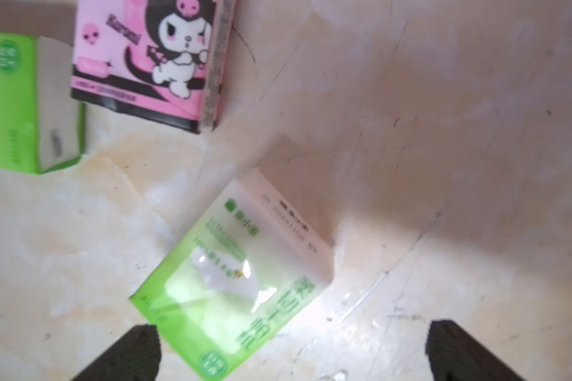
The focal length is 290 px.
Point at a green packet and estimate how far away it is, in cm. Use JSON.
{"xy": [247, 268], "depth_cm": 11.2}
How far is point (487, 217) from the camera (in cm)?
12.3
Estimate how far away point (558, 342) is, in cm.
12.6
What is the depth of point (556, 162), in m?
0.12
